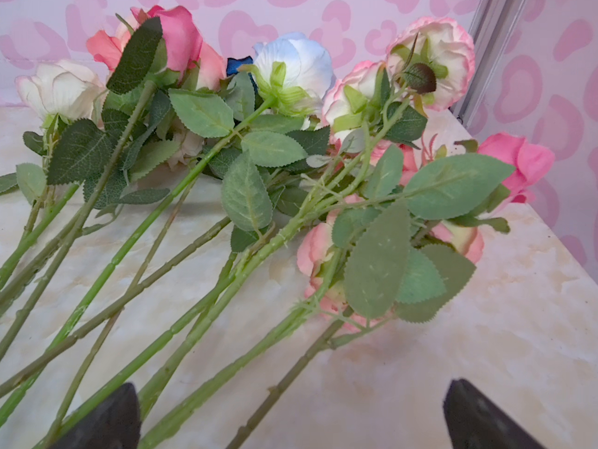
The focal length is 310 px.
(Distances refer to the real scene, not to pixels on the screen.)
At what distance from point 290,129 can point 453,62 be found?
5.61 inches

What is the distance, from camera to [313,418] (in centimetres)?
16.9

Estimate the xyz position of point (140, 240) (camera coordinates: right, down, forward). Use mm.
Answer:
(-124, 12, 241)

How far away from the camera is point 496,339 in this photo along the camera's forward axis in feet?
0.676

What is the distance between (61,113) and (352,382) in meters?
0.342

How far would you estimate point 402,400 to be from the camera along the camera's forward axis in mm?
178

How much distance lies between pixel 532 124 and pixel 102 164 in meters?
0.428

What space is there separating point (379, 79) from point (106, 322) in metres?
0.259

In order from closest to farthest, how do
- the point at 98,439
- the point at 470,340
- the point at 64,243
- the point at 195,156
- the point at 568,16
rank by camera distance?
the point at 98,439
the point at 64,243
the point at 470,340
the point at 195,156
the point at 568,16

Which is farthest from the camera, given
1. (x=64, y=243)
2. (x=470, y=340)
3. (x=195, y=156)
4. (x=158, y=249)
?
(x=195, y=156)

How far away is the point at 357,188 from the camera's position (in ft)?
0.694

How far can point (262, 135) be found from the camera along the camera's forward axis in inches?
9.97

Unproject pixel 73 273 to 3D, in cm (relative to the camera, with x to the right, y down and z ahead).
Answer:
(-16.1, 3.3, 21.8)

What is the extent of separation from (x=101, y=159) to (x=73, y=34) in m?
0.277

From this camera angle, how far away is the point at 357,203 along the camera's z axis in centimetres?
19.4

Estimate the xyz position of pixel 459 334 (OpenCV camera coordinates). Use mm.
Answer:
(104, 67, 207)

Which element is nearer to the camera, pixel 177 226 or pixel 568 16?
pixel 177 226

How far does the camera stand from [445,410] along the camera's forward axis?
0.097 metres

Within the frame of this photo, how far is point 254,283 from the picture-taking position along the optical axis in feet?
0.732

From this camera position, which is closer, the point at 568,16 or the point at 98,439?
the point at 98,439

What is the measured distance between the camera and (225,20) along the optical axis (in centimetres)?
36.3

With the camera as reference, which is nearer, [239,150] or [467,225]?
[467,225]

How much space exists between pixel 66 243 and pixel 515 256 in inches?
12.57
